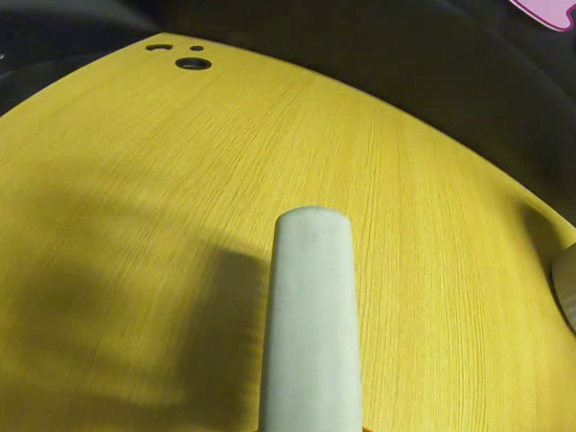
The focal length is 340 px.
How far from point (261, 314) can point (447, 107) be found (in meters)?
0.526

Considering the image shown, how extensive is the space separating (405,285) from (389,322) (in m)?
0.051

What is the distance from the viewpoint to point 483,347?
0.886 feet

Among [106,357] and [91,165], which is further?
[91,165]

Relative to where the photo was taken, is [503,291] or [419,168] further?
[419,168]

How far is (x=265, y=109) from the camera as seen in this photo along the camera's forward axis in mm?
415

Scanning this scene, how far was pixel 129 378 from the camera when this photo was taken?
166mm

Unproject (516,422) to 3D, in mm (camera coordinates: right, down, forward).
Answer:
(238, 225, 219)

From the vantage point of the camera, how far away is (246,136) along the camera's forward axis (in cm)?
36.2

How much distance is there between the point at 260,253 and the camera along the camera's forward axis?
26.2cm

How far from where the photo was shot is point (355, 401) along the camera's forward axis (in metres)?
0.097

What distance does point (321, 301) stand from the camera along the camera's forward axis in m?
0.121

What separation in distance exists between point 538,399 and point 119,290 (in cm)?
44.4

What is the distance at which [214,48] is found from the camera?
20.54 inches

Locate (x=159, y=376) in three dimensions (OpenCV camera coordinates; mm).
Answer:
(-83, 108, 174)

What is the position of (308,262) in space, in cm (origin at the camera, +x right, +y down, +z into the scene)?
(0.8, 2.1, 13.4)

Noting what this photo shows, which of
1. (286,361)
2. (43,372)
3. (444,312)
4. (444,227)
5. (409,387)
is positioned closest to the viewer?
(286,361)

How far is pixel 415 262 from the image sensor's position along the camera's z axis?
1.034ft

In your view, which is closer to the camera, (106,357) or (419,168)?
(106,357)

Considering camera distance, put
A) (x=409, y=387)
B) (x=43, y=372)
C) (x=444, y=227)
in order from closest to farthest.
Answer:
1. (x=43, y=372)
2. (x=409, y=387)
3. (x=444, y=227)

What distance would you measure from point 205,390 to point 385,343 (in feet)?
0.484

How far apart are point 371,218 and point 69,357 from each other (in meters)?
0.301

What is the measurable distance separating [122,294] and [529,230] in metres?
0.601
